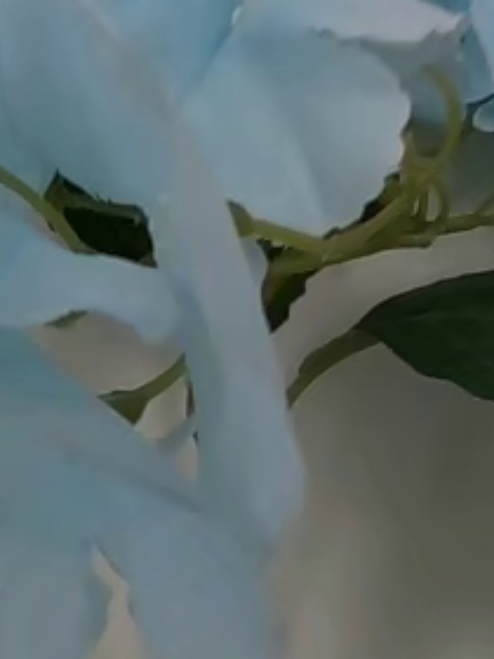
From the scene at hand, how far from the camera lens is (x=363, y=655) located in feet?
0.586

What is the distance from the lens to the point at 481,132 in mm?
169

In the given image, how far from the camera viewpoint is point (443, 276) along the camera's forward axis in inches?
6.80

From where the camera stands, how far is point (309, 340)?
0.175 m

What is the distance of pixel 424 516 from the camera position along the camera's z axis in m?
0.175

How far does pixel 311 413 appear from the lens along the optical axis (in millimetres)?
176

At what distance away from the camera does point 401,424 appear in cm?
17.5

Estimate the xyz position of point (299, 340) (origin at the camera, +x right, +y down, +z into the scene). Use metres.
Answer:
(0.010, 0.002, 0.176)

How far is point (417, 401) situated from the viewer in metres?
0.174

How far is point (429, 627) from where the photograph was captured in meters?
0.177
